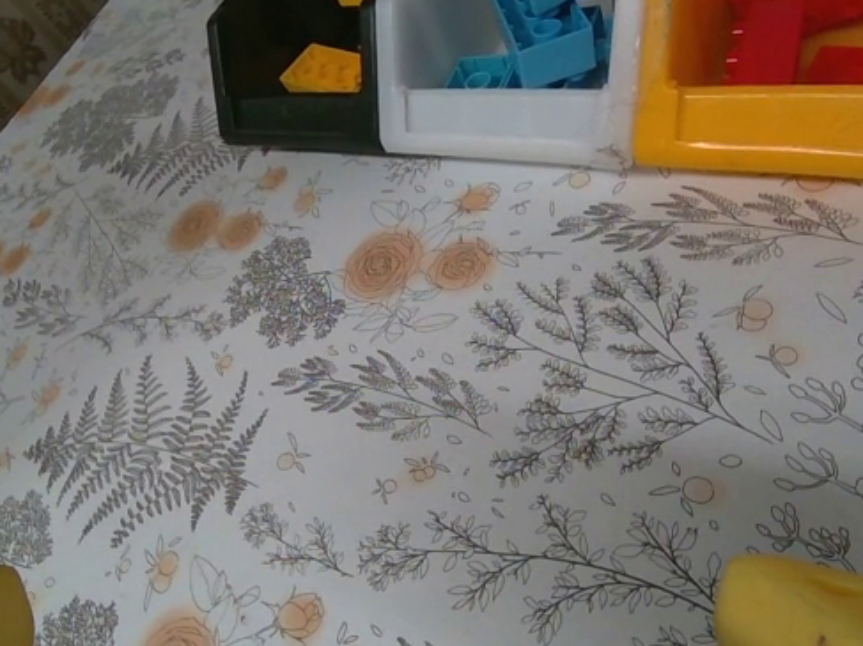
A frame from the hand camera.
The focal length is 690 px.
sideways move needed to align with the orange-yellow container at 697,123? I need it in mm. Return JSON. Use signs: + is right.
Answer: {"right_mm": 119}
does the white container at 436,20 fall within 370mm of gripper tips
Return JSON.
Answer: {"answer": true}
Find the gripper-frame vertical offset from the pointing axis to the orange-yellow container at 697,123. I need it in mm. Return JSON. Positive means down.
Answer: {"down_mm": -35}
